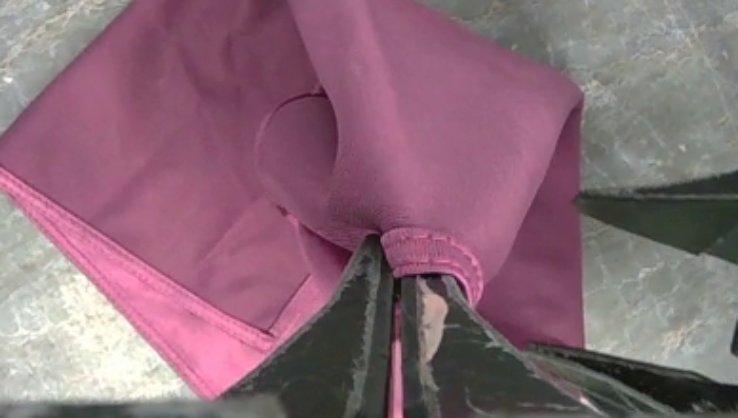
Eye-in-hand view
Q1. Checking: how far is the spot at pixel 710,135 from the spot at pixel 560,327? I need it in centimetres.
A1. 13.5

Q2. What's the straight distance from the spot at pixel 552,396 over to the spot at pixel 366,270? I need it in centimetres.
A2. 4.8

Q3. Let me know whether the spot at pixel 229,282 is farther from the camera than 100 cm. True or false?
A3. false

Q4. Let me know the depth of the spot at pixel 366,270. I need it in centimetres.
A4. 12.0

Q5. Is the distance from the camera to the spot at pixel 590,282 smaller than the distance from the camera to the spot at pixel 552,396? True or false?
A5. false

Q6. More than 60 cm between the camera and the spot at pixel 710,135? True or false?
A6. false

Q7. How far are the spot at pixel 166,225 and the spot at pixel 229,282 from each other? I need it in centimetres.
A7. 4.1

